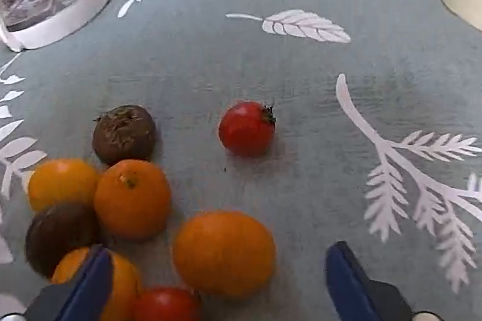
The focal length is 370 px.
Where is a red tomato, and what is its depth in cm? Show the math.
Location: (247, 128)
Edges: (238, 155), (255, 102)
Apparent size = √((255 − 238)² + (155 − 102)²) = 56 px
Real size ≈ 2.9 cm
Depth = focal length × real size ÷ apparent size = 370 × 2.9 ÷ 56 = 19.2 cm
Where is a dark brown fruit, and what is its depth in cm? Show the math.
Location: (124, 133)
Edges: (92, 139), (156, 129)
Apparent size = √((156 − 92)² + (139 − 129)²) = 65 px
Real size ≈ 4.0 cm
Depth = focal length × real size ÷ apparent size = 370 × 4.0 ÷ 65 = 22.8 cm
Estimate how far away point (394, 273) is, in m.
0.14
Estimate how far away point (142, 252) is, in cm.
17.6
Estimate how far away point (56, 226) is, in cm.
15.5
